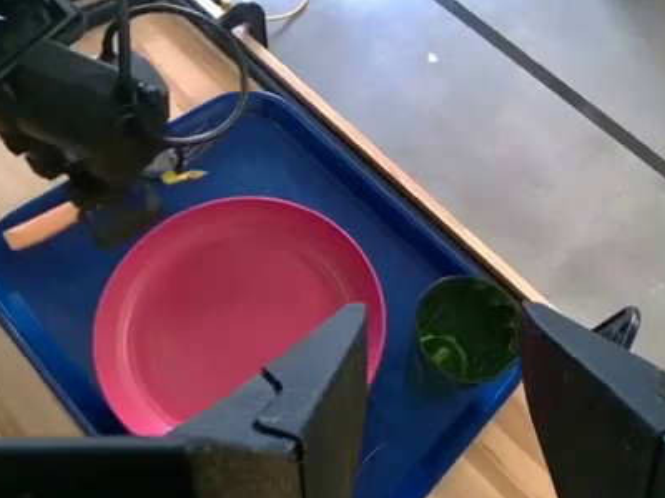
Point (x=547, y=492) appears at a camera distance of 18.7 in.
Checking point (x=494, y=108) against point (x=408, y=185), the farther from the camera turns out to be point (x=494, y=108).
The segment joining point (x=315, y=151) and point (x=386, y=404) has a length of 11.4 in.
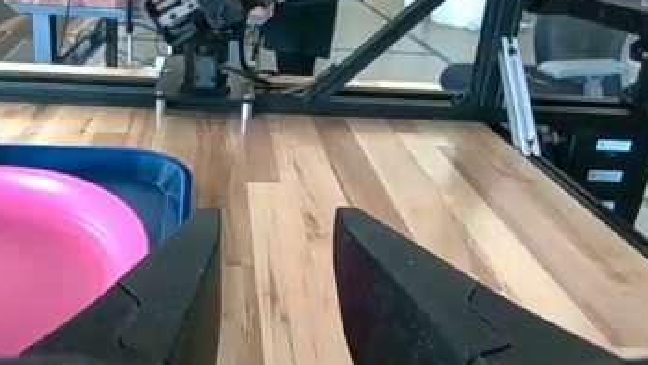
Point (x=119, y=225) appears at a camera distance of 15.8 in.
Checking point (x=400, y=147) against point (x=647, y=336), the farther from the camera turns out to be point (x=400, y=147).
The segment joining point (x=119, y=225) and point (x=80, y=45) has a length of 66.8 in.
